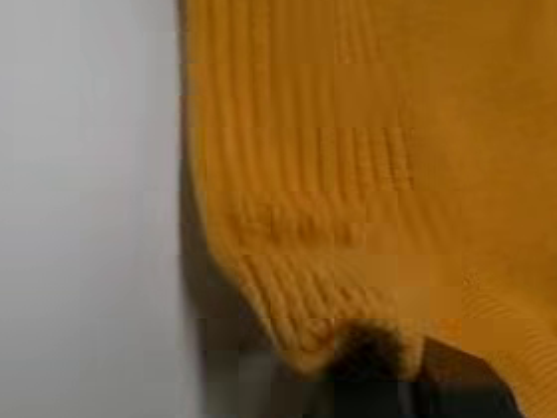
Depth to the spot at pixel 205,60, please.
4 in
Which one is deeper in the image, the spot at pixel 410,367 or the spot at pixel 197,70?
The spot at pixel 197,70
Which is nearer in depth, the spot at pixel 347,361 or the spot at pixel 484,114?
The spot at pixel 347,361
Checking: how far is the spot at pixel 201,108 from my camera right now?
4 in
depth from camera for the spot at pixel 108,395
4 in
